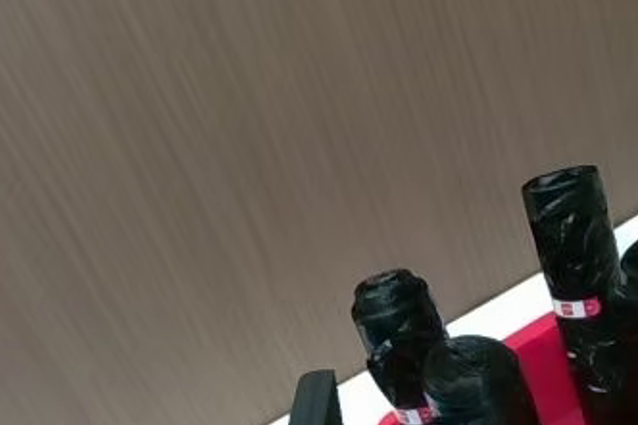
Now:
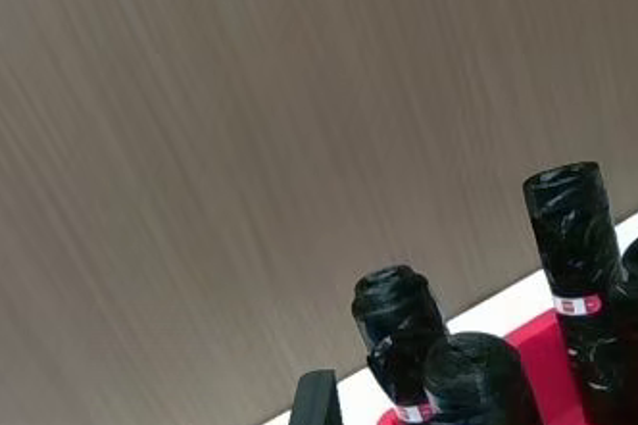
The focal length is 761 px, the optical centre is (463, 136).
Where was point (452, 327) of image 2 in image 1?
[451, 331]
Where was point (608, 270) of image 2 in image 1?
[607, 273]
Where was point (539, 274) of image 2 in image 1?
[538, 277]
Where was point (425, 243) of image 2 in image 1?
[425, 246]
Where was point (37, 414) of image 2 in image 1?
[38, 417]
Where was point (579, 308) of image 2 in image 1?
[578, 311]
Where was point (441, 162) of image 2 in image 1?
[440, 165]
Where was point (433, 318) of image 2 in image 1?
[432, 321]
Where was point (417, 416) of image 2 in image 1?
[417, 419]
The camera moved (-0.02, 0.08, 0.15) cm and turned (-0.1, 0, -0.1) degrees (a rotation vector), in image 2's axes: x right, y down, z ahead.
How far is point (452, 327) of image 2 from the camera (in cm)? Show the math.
In image 1: (451, 331)
Lens distortion: small
Without the rotation = (451, 331) rotated by (0.1, 0, 0.1) degrees = (451, 330)
Shift in y = 330 - 327 = 3 px, too small to triangulate
Depth by eye ≈ 63.1 cm
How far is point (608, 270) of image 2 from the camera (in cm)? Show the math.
In image 1: (607, 273)
Lens distortion: small
Without the rotation = (607, 273) rotated by (0.1, 0, 0.1) degrees = (607, 272)
Shift in y = 272 - 270 = 2 px, too small to triangulate
Depth by eye ≈ 43.4 cm
